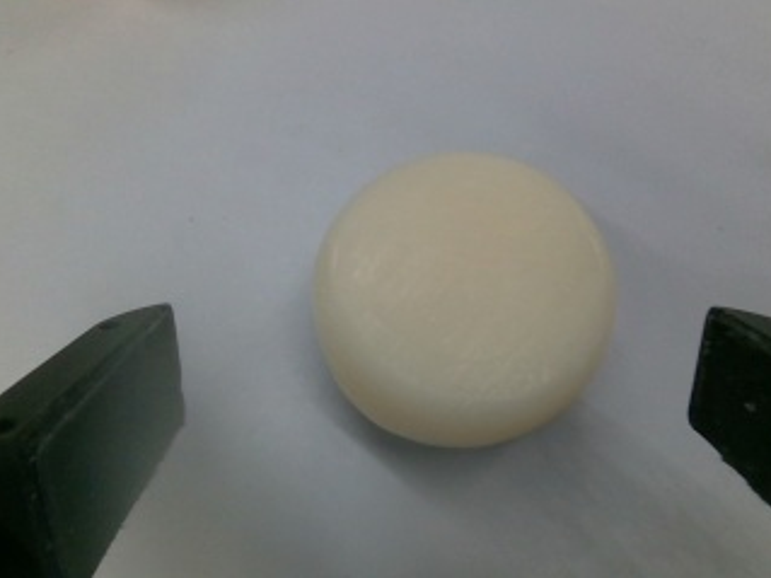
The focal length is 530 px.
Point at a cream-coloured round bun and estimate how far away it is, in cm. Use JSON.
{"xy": [467, 274], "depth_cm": 10.7}
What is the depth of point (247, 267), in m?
0.154
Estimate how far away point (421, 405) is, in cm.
10.2
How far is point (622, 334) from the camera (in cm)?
13.8
